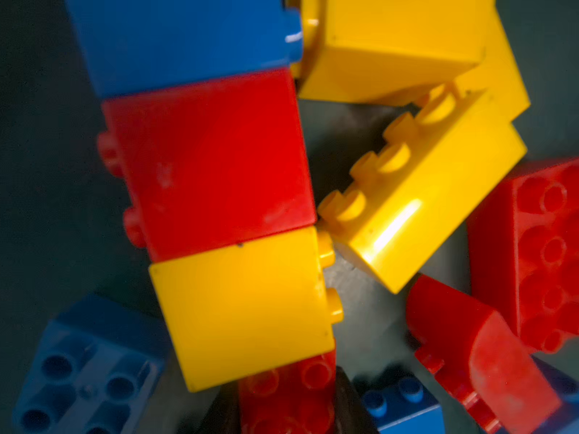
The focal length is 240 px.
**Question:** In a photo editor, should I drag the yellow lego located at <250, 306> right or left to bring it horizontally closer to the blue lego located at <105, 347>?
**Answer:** left

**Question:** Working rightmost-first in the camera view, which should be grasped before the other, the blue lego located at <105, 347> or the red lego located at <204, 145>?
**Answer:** the red lego

